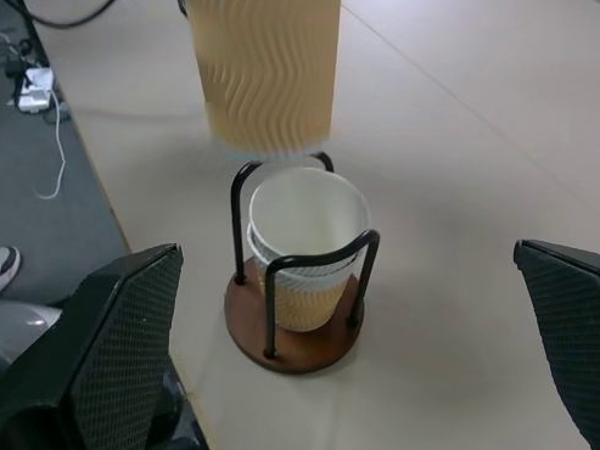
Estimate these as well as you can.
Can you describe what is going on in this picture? A paper cup sits in a holder with a round brown base and dark metal rails on a pale table, and another cup is above it near the top of the view. Two dark gripper fingers reach in from the left and right edges. Past the table's edge there is a grey floor with a white cable and part of a shoe.
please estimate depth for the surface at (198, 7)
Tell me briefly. 7.5 inches or so.
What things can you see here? Paper cups, a cup holder, a table, gripper fingers, cables, part of a shoe
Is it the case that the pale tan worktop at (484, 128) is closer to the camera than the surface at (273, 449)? no
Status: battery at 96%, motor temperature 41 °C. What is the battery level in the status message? 96%
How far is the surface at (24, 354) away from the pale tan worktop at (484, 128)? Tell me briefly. Approximately 20.6 inches.
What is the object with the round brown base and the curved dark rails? It is a holder for paper cups.
